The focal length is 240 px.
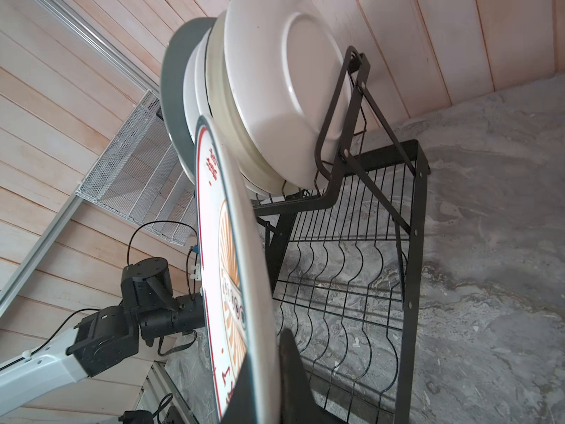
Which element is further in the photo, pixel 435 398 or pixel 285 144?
pixel 435 398

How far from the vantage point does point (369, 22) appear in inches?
17.01

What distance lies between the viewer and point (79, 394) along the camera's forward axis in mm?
635

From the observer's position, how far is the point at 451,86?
47.1 centimetres

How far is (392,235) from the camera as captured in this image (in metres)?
0.427

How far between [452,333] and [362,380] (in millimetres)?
136

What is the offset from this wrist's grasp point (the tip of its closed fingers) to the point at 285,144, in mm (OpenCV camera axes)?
(8, -105, 116)

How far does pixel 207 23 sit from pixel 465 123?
451 millimetres

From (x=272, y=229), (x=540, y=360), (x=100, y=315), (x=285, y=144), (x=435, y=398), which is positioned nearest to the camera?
(x=285, y=144)

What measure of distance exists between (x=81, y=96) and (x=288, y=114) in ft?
2.519

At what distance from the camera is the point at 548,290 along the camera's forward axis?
280 mm

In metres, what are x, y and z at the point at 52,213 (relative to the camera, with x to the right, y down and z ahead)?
(-0.622, 0.005, 0.602)

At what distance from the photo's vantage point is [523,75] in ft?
1.379

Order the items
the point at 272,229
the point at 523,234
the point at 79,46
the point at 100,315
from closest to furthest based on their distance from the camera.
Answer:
1. the point at 523,234
2. the point at 100,315
3. the point at 272,229
4. the point at 79,46

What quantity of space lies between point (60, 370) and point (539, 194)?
2.257 feet

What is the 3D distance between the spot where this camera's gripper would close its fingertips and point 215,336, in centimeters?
11.0

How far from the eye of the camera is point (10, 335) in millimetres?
548

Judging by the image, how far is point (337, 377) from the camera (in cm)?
37.8

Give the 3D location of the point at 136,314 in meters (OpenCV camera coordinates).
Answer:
(-0.238, 0.155, 0.373)

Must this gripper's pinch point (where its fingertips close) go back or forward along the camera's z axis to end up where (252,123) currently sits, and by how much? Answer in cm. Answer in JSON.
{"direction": "forward", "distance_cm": 9.6}

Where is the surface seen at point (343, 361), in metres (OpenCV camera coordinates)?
(0.094, 0.220, 0.381)

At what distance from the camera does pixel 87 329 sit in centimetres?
35.1

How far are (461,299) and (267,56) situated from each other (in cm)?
36.0

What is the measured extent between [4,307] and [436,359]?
874 mm

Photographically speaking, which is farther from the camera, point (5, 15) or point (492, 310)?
point (5, 15)

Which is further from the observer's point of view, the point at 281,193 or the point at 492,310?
the point at 492,310

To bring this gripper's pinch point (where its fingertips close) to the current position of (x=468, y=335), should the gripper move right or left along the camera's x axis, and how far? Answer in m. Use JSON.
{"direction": "right", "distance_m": 0.232}
